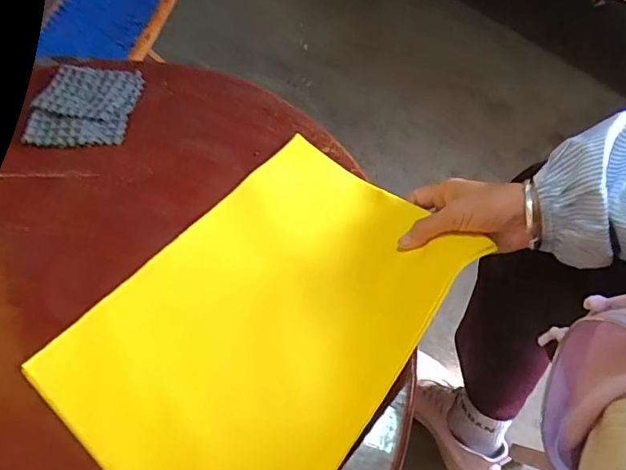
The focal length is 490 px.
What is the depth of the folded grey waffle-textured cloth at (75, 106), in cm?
60.6
